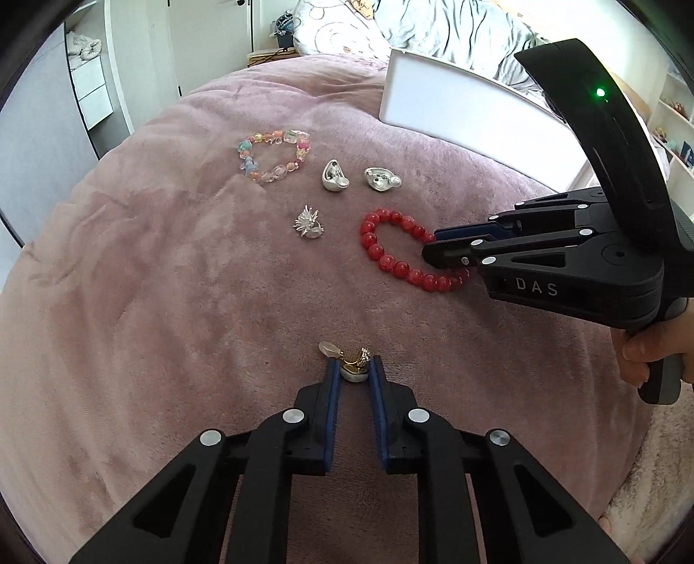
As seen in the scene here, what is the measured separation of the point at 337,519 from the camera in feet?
0.259

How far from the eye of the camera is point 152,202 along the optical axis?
0.152 metres

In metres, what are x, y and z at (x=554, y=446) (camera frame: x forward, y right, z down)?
(0.100, 0.115, 0.083)

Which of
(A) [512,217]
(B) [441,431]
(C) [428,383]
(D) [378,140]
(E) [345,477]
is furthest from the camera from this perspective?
(D) [378,140]

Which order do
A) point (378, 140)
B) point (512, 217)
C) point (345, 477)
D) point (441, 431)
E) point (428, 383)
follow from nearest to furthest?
1. point (441, 431)
2. point (345, 477)
3. point (428, 383)
4. point (512, 217)
5. point (378, 140)

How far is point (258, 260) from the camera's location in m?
0.139

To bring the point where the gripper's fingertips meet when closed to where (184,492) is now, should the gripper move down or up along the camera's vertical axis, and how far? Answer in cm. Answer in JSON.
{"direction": "down", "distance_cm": 1.7}

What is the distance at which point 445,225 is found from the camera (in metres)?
0.177

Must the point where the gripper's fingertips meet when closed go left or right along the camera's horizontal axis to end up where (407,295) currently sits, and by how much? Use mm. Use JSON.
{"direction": "right", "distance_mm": 32}

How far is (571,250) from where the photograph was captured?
0.079 m

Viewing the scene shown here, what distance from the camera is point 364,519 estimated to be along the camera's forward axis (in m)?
0.080

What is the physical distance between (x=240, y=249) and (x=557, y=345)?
20.6 cm

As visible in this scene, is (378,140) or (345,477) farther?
(378,140)

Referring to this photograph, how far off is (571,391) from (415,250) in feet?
0.459

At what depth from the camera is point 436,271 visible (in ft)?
0.513

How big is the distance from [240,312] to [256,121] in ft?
0.716

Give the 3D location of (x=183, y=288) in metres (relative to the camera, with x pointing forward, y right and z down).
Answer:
(0.127, -0.092, -0.006)

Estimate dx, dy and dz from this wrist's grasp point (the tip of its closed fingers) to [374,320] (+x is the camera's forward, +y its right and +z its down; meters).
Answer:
(0.003, 0.013, -0.024)

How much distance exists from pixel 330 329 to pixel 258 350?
3.6 centimetres

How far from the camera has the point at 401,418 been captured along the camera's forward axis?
8.1 cm

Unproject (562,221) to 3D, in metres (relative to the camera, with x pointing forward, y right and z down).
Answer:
(0.114, 0.124, -0.046)

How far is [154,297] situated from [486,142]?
35.0cm

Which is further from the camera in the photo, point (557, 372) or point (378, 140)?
point (378, 140)

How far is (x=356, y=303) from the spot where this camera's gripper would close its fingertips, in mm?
34

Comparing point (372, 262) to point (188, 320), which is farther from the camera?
point (372, 262)

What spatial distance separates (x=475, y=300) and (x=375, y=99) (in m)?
0.335

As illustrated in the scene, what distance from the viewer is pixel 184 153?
18.2 cm
